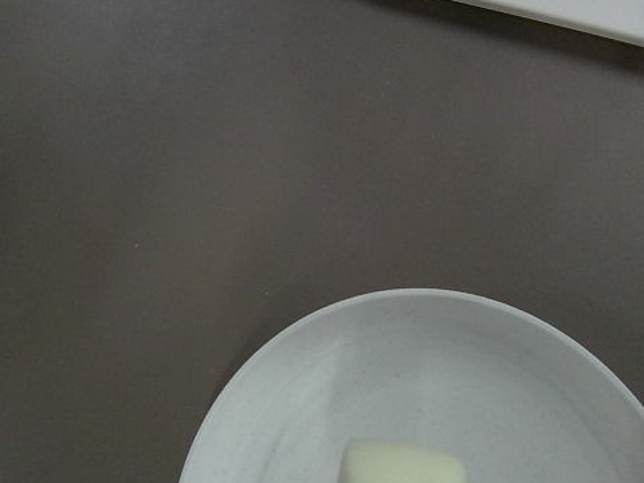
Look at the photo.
**Question:** Along the viewing direction, how far away is the spot at [623, 157]?
**Answer:** 10.8 in

**Question:** Under 5.2 in from the camera, the spot at [552, 444]?
**Answer:** no

**Question:** Please tell me whether the spot at [256, 446] or the spot at [124, 146] is farther from the camera.
**Answer:** the spot at [124, 146]

**Question:** How far do you reckon the spot at [552, 444] is from the spot at [637, 90]?
**Answer:** 6.5 in

**Question:** So how far is the spot at [256, 446] from the spot at [77, 305]?
**Answer:** 5.0 in

**Question:** What's nearer the camera in this picture, the spot at [77, 305] or the spot at [637, 90]?
**Answer:** the spot at [637, 90]

**Question:** Please tell me the depth of the spot at [623, 350] as seen from the camera.
**Answer:** 9.9 in

